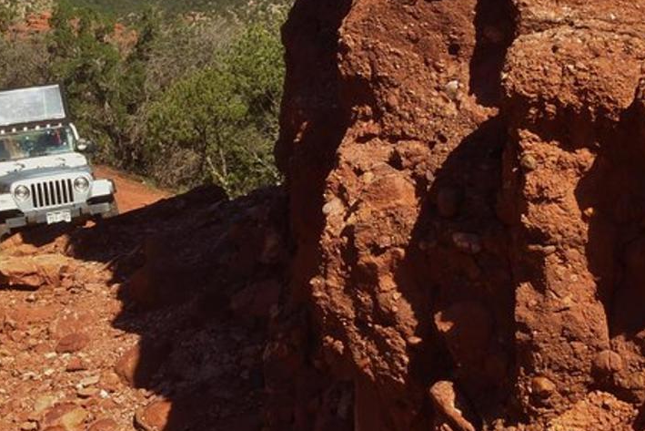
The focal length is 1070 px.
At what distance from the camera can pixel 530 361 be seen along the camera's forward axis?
150 inches

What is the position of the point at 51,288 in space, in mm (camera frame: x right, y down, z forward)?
(-2183, 588, 8506)

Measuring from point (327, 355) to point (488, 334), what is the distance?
0.86 m

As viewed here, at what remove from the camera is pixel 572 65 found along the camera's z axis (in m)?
3.68

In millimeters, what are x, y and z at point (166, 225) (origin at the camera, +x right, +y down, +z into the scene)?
(-1452, 94, 9868)

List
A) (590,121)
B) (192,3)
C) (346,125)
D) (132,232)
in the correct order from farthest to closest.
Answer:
(192,3) → (132,232) → (346,125) → (590,121)

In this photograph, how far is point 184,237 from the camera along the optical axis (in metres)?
8.74

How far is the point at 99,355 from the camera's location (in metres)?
7.36

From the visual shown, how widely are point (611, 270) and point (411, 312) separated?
0.84 metres

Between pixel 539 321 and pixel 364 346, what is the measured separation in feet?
2.79

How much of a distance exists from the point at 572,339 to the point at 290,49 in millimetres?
3593

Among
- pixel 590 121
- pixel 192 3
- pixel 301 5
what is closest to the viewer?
pixel 590 121

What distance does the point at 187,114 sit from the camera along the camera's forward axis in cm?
2090

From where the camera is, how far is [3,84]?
106ft

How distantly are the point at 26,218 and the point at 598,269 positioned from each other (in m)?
12.2

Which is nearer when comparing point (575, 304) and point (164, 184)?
point (575, 304)

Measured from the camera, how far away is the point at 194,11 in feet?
191

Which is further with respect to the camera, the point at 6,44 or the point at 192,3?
the point at 192,3

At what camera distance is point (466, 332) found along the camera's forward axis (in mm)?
4073

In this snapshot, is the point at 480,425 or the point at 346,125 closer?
the point at 480,425

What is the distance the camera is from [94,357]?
736 cm

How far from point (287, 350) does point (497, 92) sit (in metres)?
2.13

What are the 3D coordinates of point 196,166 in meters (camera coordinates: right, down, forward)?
(-2.94, -1.15, 24.91)
